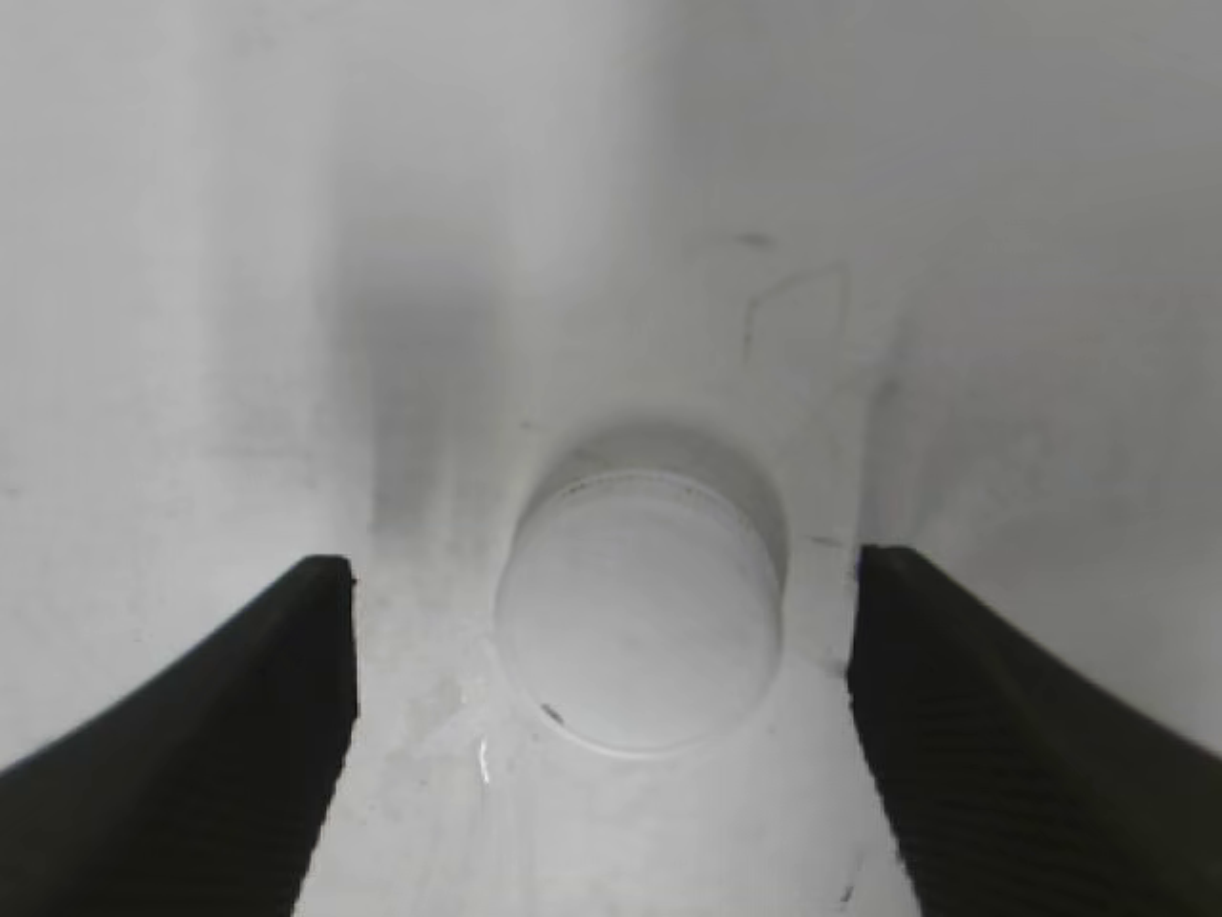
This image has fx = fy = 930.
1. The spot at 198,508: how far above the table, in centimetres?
0.0 centimeters
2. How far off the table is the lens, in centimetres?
12.0 centimeters
